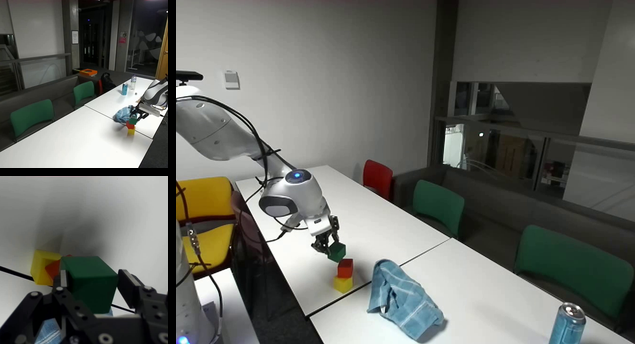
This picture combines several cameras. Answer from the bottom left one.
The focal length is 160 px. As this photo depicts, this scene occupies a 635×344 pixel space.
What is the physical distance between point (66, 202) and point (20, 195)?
8.2 cm

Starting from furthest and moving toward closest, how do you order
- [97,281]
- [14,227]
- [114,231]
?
[114,231], [14,227], [97,281]

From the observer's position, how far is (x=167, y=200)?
1.343 feet

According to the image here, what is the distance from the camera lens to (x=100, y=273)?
0.164 metres

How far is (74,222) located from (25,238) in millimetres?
101

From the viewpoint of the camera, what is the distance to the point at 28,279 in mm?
311

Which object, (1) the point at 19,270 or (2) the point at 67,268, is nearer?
(2) the point at 67,268

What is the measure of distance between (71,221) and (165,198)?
0.797ft

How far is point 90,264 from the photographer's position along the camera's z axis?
183 millimetres

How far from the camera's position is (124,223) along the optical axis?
37.2cm

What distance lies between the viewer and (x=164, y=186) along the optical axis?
389 mm

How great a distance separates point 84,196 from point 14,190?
0.129 meters

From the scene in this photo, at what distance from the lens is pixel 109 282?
0.164 meters

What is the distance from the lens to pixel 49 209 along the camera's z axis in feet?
0.924

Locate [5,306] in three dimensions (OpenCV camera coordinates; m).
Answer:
(-0.159, 0.094, 0.305)

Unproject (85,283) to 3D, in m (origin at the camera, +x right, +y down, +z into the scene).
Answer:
(0.001, 0.023, 0.157)

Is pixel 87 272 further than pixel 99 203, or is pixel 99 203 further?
pixel 99 203

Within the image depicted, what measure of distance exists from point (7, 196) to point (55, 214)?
8.7 centimetres

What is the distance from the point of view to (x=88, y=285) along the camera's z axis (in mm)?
159

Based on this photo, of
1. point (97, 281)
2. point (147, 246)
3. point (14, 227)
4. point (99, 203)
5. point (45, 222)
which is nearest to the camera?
point (97, 281)

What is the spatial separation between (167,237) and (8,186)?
40.3 cm

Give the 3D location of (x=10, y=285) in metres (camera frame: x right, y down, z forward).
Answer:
(-0.143, 0.050, 0.296)

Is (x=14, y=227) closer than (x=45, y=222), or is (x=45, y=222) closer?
(x=14, y=227)
